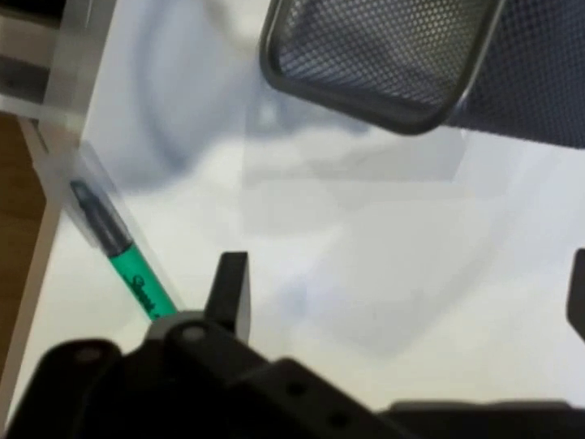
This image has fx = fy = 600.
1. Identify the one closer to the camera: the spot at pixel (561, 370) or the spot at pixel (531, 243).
It's the spot at pixel (531, 243).
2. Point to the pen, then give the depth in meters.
(136, 275), 0.221 m
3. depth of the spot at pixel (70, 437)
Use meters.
The camera is 0.089 m from the spot at pixel (70, 437).
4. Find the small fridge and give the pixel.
I don't see any small fridge in this image.
